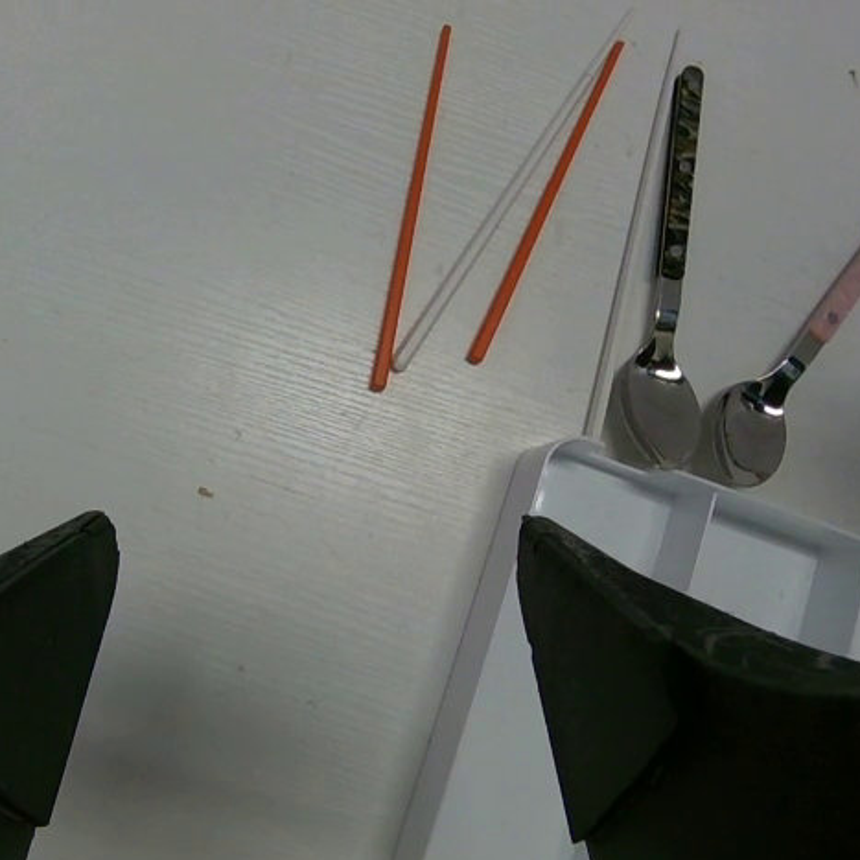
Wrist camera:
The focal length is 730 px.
The pink-handled spoon at (748, 433) is located 0.27 meters from the end effector's fingertips.
The thin white stick at (450, 286) lies ahead of the gripper tips, along the gripper axis, by 0.20 meters.
To center on the thin white stick at (450, 286), the arm must translate right.
The side-to-side move that centers the gripper on the tray at (487, 820) is 0.07 meters to the right.
